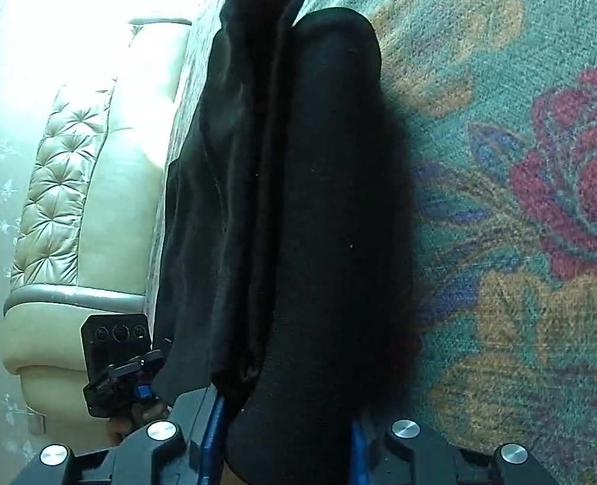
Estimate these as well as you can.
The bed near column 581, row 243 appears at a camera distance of 8.0 centimeters.
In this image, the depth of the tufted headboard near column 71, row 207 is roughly 123.3 centimeters.
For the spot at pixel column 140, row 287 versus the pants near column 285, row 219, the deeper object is the spot at pixel column 140, row 287.
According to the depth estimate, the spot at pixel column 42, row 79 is 140.1 centimeters from the camera.
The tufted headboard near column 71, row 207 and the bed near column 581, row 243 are 150.5 centimeters apart.
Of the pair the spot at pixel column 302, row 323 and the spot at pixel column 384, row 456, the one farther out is the spot at pixel column 302, row 323.
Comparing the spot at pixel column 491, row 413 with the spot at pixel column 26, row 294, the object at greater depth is the spot at pixel column 26, row 294.
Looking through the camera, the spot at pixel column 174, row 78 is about 143.1 centimeters away.
